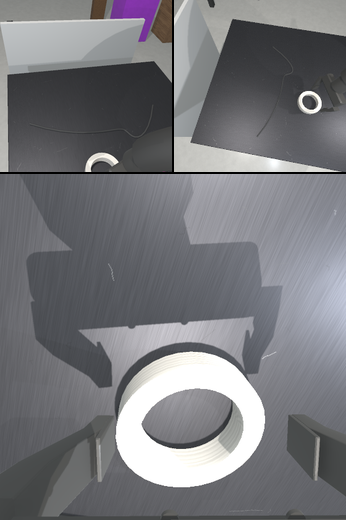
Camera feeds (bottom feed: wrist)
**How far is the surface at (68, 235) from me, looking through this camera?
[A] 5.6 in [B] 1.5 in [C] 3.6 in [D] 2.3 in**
A

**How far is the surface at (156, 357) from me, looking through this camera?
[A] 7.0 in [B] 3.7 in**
A

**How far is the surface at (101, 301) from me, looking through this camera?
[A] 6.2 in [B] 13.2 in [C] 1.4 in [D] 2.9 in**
A

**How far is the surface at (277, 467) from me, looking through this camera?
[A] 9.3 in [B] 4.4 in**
A

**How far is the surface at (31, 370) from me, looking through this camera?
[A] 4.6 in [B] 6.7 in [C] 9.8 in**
B

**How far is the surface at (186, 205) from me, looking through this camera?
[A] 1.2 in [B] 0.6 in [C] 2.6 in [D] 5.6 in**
D

